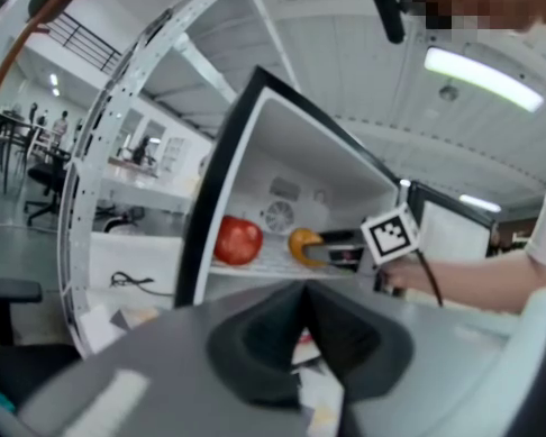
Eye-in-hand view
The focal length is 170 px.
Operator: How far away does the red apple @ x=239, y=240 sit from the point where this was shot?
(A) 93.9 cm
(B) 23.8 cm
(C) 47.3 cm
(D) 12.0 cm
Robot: B
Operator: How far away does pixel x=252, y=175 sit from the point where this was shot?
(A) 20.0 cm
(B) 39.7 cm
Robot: B
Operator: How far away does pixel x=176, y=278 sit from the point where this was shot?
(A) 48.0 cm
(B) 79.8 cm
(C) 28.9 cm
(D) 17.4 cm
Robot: D
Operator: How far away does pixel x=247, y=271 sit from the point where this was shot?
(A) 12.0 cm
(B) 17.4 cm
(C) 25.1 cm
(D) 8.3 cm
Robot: C
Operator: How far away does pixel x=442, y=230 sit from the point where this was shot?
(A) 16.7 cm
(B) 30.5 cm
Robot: B
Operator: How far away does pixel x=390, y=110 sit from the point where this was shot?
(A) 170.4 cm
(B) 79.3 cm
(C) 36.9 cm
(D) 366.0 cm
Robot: A
